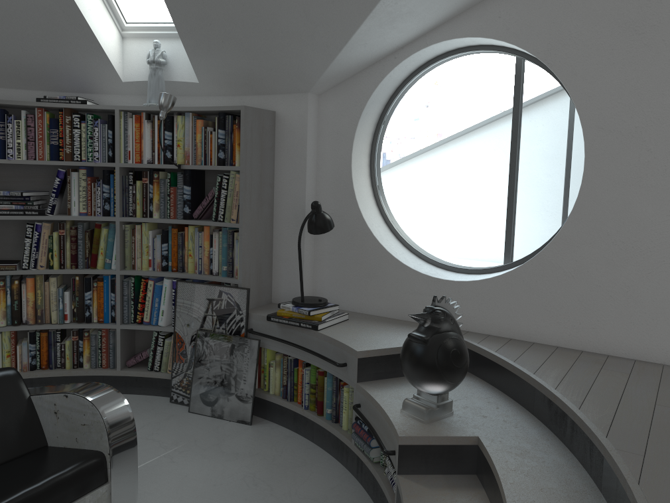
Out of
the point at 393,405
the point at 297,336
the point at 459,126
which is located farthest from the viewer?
the point at 459,126

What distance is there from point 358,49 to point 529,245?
124ft

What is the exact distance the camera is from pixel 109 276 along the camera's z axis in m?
4.22

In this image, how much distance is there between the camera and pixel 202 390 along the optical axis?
397cm

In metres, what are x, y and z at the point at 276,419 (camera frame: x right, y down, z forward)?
(-0.38, 1.09, 3.85)

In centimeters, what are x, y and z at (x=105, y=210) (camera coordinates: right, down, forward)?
(-163, -30, 417)

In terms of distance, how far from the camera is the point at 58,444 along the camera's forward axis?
2615mm

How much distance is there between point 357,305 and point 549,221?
3724 centimetres

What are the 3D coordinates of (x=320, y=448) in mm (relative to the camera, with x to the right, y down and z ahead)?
(-85, 1172, 3542)

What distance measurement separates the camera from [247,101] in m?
4.18

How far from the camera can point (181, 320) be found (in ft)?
13.4

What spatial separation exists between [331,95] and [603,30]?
171 cm

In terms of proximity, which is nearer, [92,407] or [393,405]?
[92,407]

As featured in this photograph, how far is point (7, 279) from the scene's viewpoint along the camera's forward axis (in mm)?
4062

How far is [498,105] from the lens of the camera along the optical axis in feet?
112

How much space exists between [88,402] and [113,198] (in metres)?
2.04

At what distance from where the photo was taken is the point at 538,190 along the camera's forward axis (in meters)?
38.7

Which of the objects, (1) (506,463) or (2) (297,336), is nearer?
(1) (506,463)

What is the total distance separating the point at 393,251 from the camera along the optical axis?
3.91 meters

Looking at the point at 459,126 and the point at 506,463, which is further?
the point at 459,126

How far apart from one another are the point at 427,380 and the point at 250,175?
193 cm

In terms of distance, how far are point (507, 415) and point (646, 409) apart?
0.60 metres

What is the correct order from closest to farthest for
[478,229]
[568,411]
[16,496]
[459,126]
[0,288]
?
[16,496] → [568,411] → [0,288] → [478,229] → [459,126]
